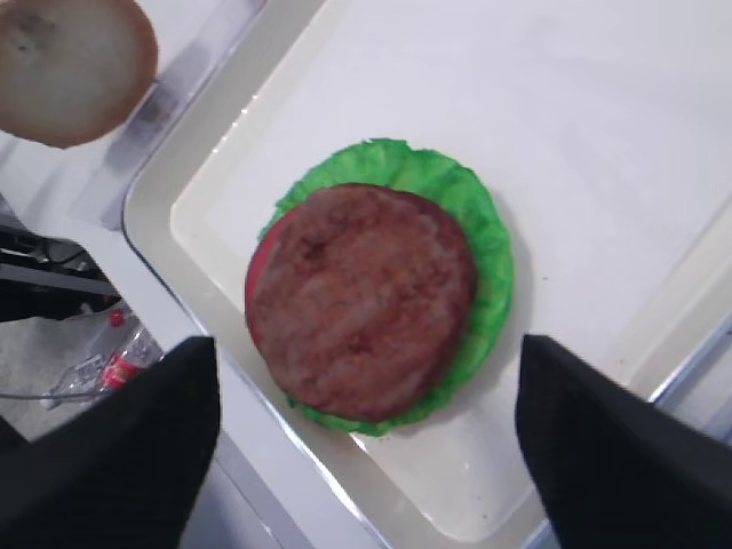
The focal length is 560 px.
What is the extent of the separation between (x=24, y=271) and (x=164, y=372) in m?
1.313

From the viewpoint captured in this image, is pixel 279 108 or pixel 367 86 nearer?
pixel 367 86

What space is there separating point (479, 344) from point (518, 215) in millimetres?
62

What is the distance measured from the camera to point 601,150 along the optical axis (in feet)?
0.750

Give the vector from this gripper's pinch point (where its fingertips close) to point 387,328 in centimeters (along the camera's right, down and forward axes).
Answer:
(0.7, 0.1, 7.8)

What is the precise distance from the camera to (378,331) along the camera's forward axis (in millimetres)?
201

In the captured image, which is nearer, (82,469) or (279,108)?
(82,469)

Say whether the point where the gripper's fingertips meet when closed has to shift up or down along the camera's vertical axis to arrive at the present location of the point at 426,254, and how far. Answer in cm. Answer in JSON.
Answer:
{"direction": "up", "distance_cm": 2.6}

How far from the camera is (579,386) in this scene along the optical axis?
3.69 inches

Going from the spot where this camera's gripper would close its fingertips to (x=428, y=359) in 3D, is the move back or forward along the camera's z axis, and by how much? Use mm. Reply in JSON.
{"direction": "forward", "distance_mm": 72}

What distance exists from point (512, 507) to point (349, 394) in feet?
0.260

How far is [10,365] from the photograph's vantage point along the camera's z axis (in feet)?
6.443

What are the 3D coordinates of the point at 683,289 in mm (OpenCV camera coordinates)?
(116, 12, 208)

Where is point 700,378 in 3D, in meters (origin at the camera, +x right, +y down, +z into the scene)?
(0.119, 0.043, 0.202)

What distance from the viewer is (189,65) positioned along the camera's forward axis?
0.321 m

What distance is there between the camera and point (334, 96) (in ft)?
0.948

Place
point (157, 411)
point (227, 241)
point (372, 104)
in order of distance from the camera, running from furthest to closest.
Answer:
point (227, 241) > point (372, 104) > point (157, 411)

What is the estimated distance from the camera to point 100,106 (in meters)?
0.314

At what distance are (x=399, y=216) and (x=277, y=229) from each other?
57 mm

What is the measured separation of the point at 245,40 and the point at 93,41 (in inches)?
3.09

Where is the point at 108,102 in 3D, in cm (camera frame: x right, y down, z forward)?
(-14.7, -8.7, 31.6)

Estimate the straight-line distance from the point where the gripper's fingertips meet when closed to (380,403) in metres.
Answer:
0.080

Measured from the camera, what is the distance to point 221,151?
31.6 cm

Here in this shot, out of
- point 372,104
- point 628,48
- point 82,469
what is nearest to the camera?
point 82,469

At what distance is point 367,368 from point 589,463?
0.118 m

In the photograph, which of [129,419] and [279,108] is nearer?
[129,419]

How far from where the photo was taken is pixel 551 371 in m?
0.101
